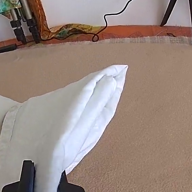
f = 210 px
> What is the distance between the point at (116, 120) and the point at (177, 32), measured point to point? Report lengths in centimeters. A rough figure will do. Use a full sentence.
distance from the point at (116, 120) to the point at (177, 32) is roughly 33 cm
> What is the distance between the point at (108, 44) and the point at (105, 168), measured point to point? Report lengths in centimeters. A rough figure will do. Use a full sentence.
distance from the point at (108, 44) to the point at (105, 168) is roughly 30 cm
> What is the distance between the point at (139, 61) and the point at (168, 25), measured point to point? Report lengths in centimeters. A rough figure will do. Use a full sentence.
distance from the point at (139, 61) to the point at (168, 25) is roughly 21 cm
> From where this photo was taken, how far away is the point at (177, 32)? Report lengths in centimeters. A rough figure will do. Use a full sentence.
Looking through the camera, the point at (177, 32) is about 49 cm away.
